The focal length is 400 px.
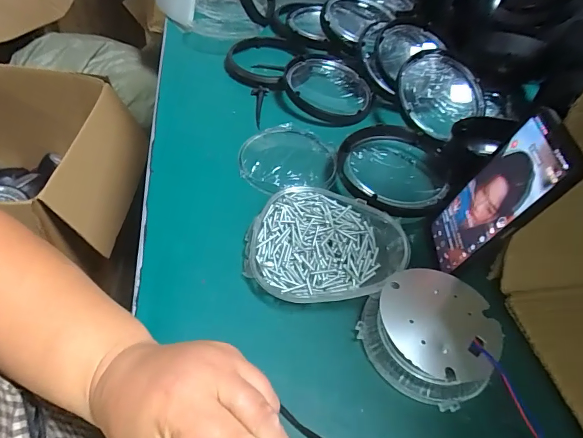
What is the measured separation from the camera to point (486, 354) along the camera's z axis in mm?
332

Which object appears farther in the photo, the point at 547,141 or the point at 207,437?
the point at 547,141

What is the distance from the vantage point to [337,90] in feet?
2.088

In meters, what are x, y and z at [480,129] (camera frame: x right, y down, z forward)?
(0.250, -0.119, 0.551)

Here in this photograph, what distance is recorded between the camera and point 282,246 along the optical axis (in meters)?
0.403

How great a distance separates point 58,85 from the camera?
102.5cm

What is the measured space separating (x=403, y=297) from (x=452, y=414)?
9.5cm

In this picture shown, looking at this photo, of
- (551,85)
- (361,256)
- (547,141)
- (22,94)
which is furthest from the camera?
(22,94)

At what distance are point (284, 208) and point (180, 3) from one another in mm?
485

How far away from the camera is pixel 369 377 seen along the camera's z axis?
13.75 inches

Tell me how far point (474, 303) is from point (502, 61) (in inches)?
16.68

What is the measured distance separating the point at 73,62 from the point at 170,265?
0.916 m

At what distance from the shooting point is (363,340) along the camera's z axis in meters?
0.358

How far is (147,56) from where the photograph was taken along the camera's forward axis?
1.482 meters

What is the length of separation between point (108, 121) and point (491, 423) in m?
1.082

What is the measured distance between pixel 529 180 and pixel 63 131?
1170 millimetres

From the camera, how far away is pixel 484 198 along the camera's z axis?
0.378 metres

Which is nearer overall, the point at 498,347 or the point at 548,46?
the point at 498,347

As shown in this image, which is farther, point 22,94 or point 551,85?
point 22,94

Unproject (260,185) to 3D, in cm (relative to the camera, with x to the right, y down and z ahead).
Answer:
(-3.7, -4.0, 47.1)

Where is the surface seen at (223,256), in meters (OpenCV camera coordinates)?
(-0.161, 0.087, 0.927)

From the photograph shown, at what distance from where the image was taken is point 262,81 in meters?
0.601

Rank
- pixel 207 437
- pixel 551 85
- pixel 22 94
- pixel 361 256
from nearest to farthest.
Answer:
pixel 207 437
pixel 361 256
pixel 551 85
pixel 22 94
